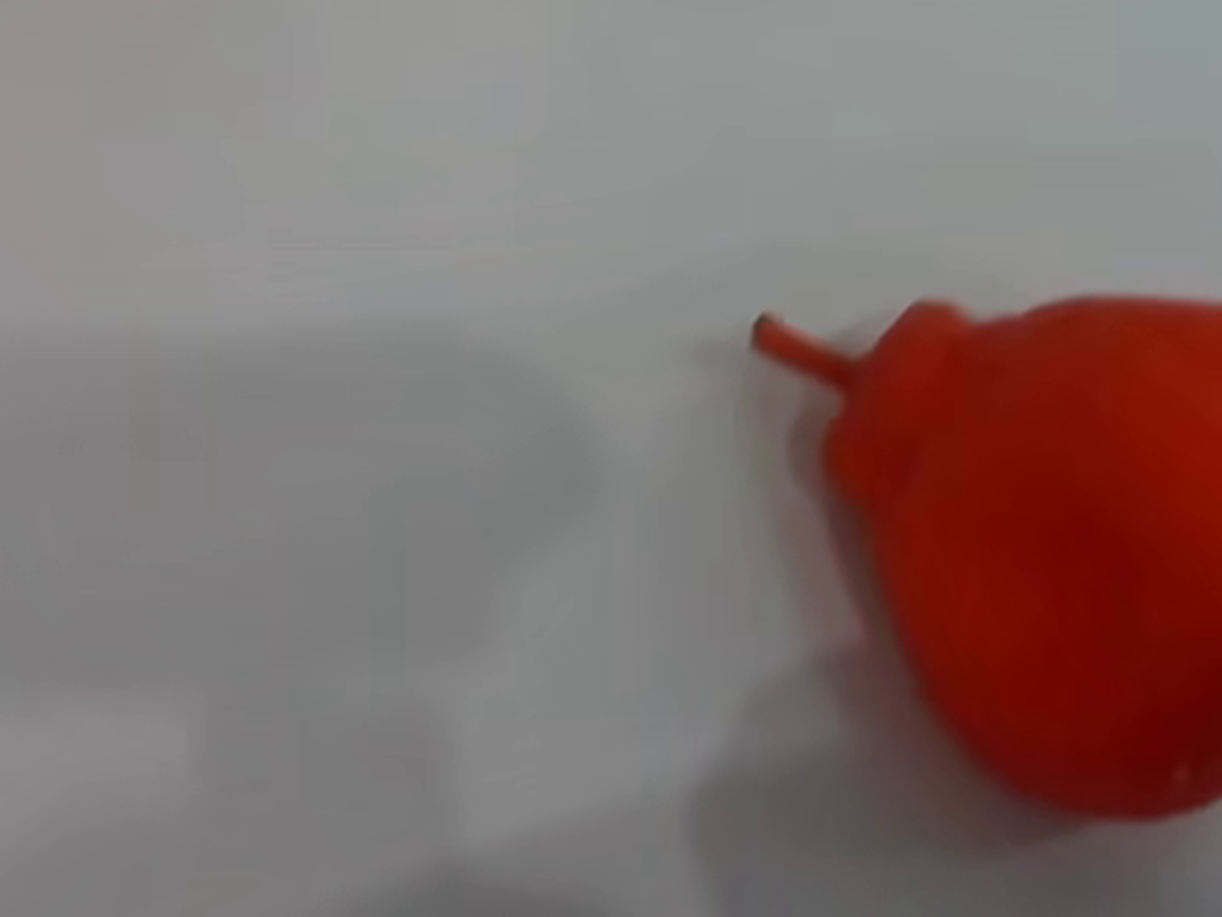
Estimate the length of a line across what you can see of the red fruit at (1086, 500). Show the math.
Real span: about 7.7 cm
Endpoints: (1080, 301), (1098, 815)
Span in the image = sqrt((1098 - 1080)^2 + (815 - 301)^2) = 514 px
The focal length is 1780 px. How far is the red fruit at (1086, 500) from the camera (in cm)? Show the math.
Distance from the camera = focal length * real span / span in the image = 1780 * 7.7 / 514 = 26.7 cm
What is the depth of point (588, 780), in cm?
26.5
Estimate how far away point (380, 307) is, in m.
0.285
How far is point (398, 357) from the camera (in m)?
0.283
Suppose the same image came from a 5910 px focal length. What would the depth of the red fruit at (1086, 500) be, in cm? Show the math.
Distance from the camera = focal length * real span / span in the image = 5910 * 7.7 / 514 = 88.5 cm
